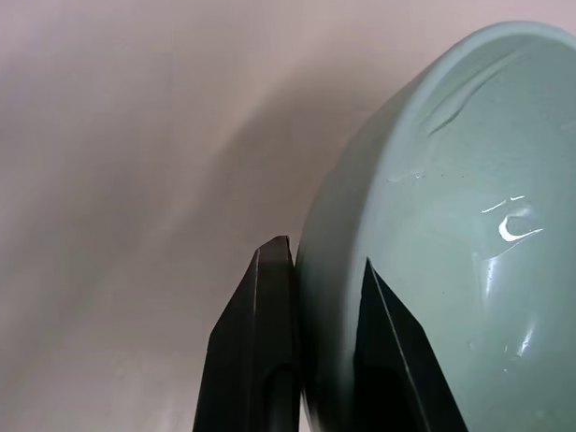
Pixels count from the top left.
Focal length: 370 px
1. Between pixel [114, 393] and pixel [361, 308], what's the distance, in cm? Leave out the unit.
9.8
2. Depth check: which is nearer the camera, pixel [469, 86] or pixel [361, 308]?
pixel [361, 308]
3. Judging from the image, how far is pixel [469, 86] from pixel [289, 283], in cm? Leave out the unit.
7.0
